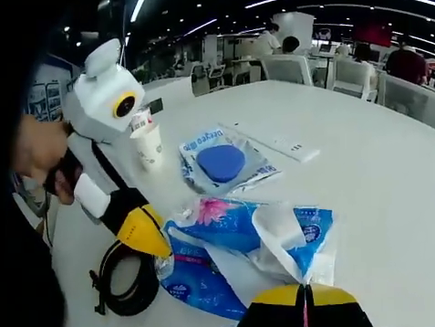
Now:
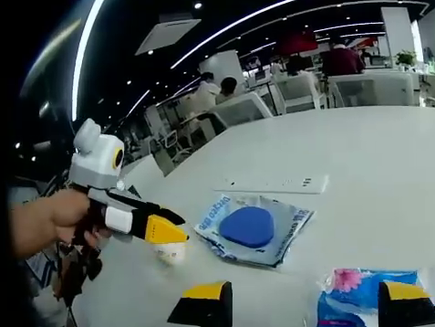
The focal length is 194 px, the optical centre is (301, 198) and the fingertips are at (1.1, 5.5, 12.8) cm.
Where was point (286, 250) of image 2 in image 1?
[231, 192]
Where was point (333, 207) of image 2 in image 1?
[302, 178]
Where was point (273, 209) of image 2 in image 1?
[249, 156]
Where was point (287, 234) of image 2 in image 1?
[244, 180]
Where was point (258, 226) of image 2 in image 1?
[227, 165]
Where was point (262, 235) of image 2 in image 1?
[225, 173]
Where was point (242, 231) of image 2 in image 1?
[212, 163]
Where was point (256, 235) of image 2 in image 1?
[221, 171]
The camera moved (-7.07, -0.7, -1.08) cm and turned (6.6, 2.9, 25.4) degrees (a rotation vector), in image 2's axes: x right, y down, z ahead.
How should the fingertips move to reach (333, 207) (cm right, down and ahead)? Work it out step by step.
Same point in image 1: (302, 178)
Lens distortion: small
Without the rotation = (302, 178) rotated by (-6.6, -2.9, -25.4) degrees = (289, 203)
Disparity in x = 289 − 333 = -44 px
Pixels from centre = 289 − 301 = -12 px
Depth = (focal length × move right − pixels from centre × move ahead) ÷ disparity = (194 × (-7.07) − (-12) × (-1.08)) ÷ (-44) = (-1371.58 − 12.96) ÷ (-44) = -1384.54 ÷ (-44) = 31.5 cm
Right of the camera = (x − centre x) × depth ÷ focal length = (333 − 301) × 31.5 ÷ 194 = 5.2 cm
Down from the camera = (y − centre y) × depth ÷ focal length = (207 − 198) × 31.5 ÷ 194 = 1.5 cm
From the fingertips = (right, down, depth) − fingertips = (5.2, 1.5, 31.5) − (1.1, 5.5, 12.8) = (4.1, -4.0, 18.7) cm
Would the fingertips close on that exact spot? no
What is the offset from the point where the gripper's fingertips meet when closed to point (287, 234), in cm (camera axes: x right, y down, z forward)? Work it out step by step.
Same point in image 1: (244, 180)
Lens distortion: small
Without the rotation = (244, 180) rotated by (-6.6, -2.9, -25.4) degrees = (236, 230)
Disparity in x = 236 − 287 = -51 px
Pixels from centre = 236 − 301 = -65 px
Depth = (focal length × move right − pixels from centre × move ahead) ÷ disparity = (194 × (-7.07) − (-65) × (-1.08)) ÷ (-51) = (-1371.58 − 70.2) ÷ (-51) = -1441.78 ÷ (-51) = 28.3 cm
Right of the camera = (x − centre x) × depth ÷ focal length = (287 − 301) × 28.3 ÷ 194 = -2.0 cm
Down from the camera = (y − centre y) × depth ÷ focal length = (234 − 198) × 28.3 ÷ 194 = 5.3 cm
From the fingertips = (right, down, depth) − fingertips = (-2.0, 5.3, 28.3) − (1.1, 5.5, 12.8) = (-3.1, -0.2, 15.5) cm
Would the fingertips close on that exact spot? no
